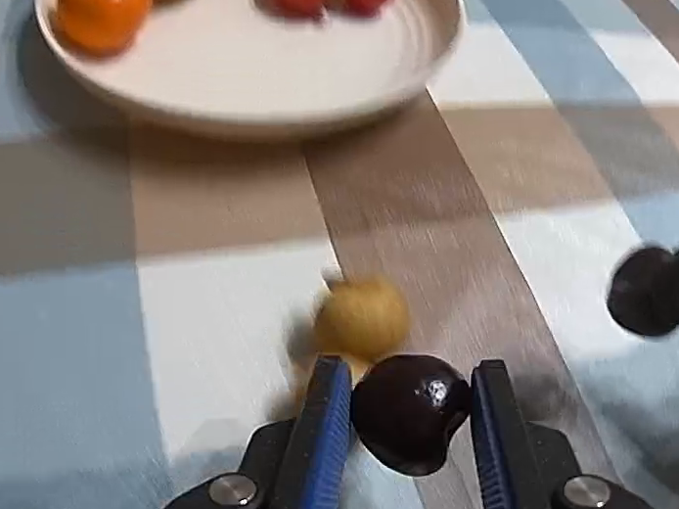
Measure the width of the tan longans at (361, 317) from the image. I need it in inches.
Somewhere near 1.0 inches.
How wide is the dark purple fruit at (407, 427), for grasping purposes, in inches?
Somewhere near 0.9 inches.
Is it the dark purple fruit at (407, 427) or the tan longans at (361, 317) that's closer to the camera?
The dark purple fruit is closer.
